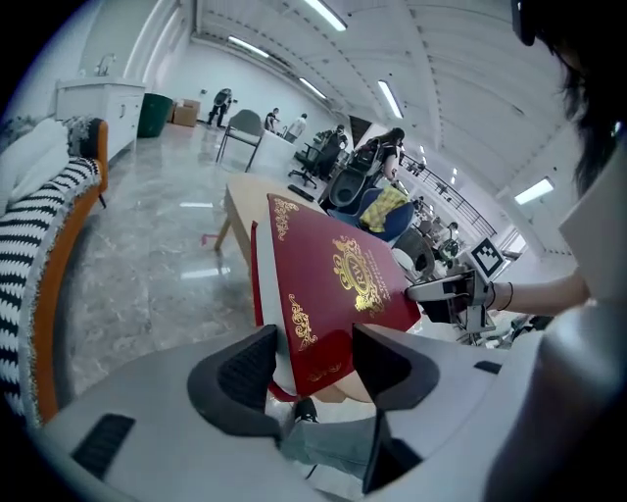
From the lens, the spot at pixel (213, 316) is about 521 mm away.
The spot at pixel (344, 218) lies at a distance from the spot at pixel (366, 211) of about 225 mm.
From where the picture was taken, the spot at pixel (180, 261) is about 580 mm away.
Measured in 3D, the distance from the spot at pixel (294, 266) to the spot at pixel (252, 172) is 2324 mm.
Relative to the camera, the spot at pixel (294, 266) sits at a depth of 107 mm.
